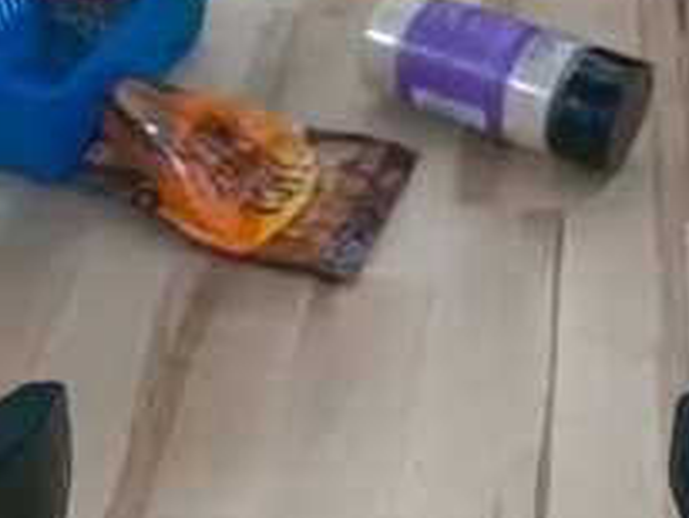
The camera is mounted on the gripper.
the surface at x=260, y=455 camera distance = 345 millimeters
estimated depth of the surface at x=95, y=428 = 356 millimeters
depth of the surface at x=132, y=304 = 396 millimeters
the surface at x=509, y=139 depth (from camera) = 426 millimeters
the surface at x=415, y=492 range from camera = 334 millimeters
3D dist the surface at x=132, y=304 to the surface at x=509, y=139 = 157 millimeters
